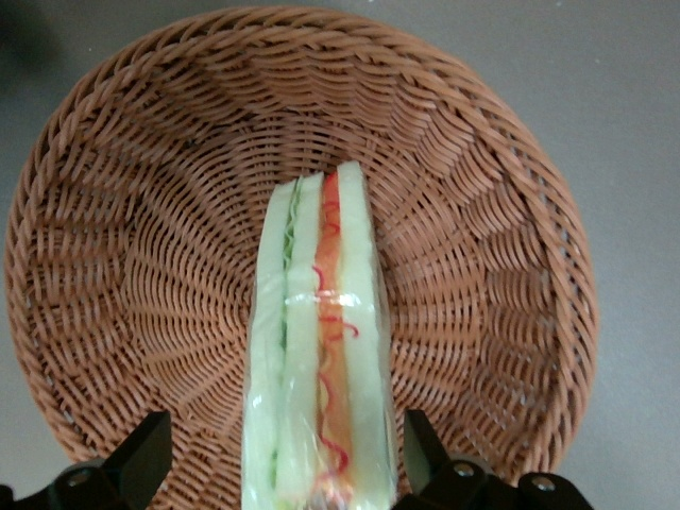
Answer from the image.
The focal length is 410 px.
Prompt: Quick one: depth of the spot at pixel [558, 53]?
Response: 8 inches

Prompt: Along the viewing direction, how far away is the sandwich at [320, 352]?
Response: 6 inches

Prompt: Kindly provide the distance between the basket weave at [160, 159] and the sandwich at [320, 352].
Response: 6 inches

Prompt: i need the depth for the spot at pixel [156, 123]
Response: 8 inches

